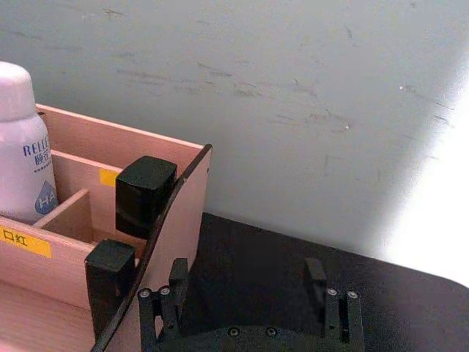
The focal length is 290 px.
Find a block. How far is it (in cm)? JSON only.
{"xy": [145, 193], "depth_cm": 17.0}
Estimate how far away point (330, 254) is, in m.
0.362
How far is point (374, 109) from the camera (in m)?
0.304
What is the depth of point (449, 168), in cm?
31.7
